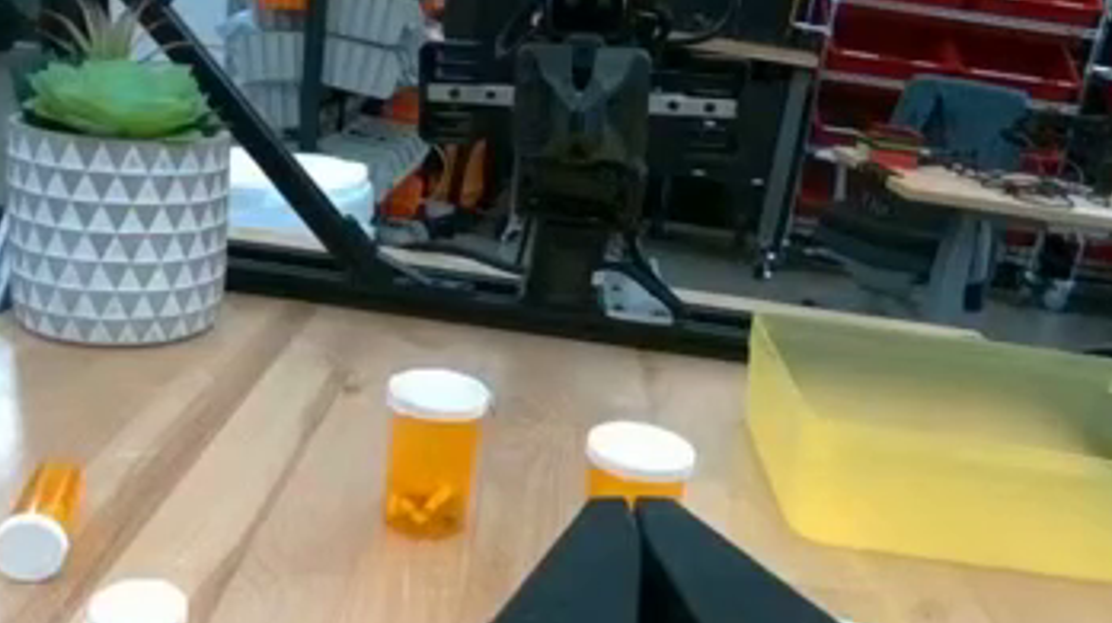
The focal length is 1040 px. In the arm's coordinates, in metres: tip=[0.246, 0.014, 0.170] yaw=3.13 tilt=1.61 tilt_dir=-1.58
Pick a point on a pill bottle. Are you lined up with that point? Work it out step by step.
Pill bottle: pixel (439, 400)
Spot straight below the gripper: below the image
Offset right in the image ≈ -0.034 m
Offset up in the image ≈ 0.327 m
Image right, in the arm's axes = (cos(yaw), sin(yaw)) = (cos(3.13), sin(3.13)) = (-1.000, 0.012)
Image up, in the arm's axes = (-sin(yaw), cos(yaw)) = (-0.012, -1.000)
Move = offset right × image right + offset up × image up = -0.034 × (-1.000, 0.012) + 0.327 × (-0.012, -1.000) = (0.030, -0.327) m
Goal = tip + move = (0.246, 0.014) + (0.030, -0.327) = (0.276, -0.313) m
Length of the move = √(0.030² + (-0.327)²) = 0.328 m
Lined up (within 0.02 m)? 0.328 ≥ 0.02, so no
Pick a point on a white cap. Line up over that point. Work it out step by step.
White cap: pixel (637, 452)
Spot straight below the gripper: below the image
Offset right in the image ≈ 0.051 m
Offset up in the image ≈ 0.300 m
Image right, in the arm's axes = (cos(yaw), sin(yaw)) = (cos(3.13), sin(3.13)) = (-1.000, 0.012)
Image up, in the arm's axes = (-sin(yaw), cos(yaw)) = (-0.012, -1.000)
Move = offset right × image right + offset up × image up = 0.051 × (-1.000, 0.012) + 0.300 × (-0.012, -1.000) = (-0.055, -0.299) m
Goal = tip + move = (0.246, 0.014) + (-0.055, -0.299) = (0.191, -0.285) m
Length of the move = √((-0.055)² + (-0.299)²) = 0.304 m
Lined up before moving (within 0.02 m)? 0.304 ≥ 0.02, so no
